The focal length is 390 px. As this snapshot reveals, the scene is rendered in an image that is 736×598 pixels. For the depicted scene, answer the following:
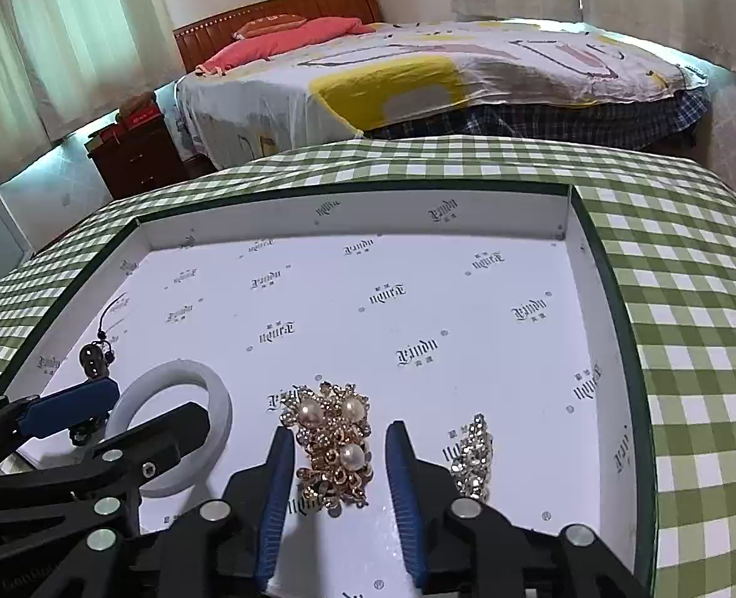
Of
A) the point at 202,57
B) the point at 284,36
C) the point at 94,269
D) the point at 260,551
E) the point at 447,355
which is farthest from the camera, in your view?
the point at 202,57

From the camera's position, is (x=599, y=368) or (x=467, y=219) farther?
(x=467, y=219)

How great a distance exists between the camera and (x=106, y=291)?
25.4 cm

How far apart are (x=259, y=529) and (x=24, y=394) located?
0.235 meters

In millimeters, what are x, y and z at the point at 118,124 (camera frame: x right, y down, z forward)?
(-1320, -1010, 1623)

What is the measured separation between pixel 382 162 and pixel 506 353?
204mm

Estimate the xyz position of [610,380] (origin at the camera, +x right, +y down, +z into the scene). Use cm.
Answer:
(9.1, 2.7, 12.0)

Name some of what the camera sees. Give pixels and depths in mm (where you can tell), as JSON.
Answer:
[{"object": "pale jade bangle", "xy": [218, 408]}, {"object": "small crystal brooch", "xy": [473, 455], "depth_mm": 119}, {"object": "white box tray", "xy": [601, 314], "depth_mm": 139}, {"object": "cord", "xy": [93, 358]}]

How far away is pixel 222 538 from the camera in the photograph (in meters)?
0.063

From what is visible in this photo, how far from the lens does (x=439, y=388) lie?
0.150 metres

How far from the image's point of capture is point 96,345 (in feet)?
0.641

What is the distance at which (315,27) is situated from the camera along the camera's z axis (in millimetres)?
1711

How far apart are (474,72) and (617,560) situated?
583 millimetres

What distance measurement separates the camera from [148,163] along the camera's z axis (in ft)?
5.779

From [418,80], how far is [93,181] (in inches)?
92.31

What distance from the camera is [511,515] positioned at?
0.347ft

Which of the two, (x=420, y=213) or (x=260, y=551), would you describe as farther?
(x=420, y=213)

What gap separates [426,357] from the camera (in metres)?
0.163
